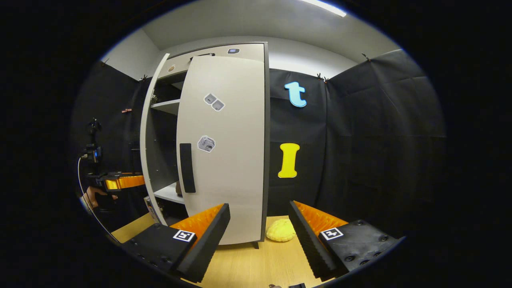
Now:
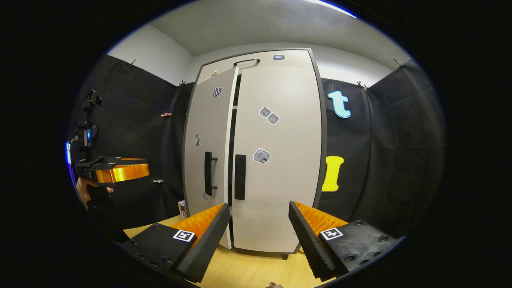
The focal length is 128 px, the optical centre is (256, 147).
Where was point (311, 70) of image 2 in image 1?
[262, 62]
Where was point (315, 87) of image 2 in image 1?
[262, 76]
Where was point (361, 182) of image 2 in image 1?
[320, 168]
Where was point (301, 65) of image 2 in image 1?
[253, 57]
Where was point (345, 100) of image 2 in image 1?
[302, 90]
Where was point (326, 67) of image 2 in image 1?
[287, 60]
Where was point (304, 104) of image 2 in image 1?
[249, 93]
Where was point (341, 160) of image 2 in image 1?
[297, 147]
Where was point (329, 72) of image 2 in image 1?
[289, 65]
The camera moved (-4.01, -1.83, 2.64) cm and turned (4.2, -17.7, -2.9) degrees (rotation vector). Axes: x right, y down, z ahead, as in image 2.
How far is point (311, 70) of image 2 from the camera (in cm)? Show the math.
Match in image 1: (262, 62)
Lens distortion: too large to triangulate
Depth ~ 34.8 cm
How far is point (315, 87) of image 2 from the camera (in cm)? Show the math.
Match in image 1: (262, 76)
Lens distortion: too large to triangulate
Depth ~ 34.1 cm
